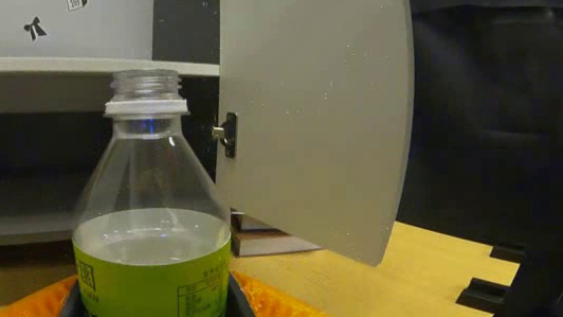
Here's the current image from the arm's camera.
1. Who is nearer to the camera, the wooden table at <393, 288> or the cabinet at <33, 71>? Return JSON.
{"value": "cabinet"}
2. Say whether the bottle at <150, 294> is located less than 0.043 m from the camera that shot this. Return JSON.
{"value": false}
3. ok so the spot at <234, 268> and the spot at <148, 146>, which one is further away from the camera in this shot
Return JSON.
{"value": "spot at <234, 268>"}
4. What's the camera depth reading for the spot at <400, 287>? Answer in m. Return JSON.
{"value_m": 0.462}
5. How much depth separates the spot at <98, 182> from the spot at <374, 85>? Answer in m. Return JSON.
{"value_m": 0.170}
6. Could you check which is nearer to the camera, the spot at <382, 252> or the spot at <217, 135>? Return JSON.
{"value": "spot at <382, 252>"}
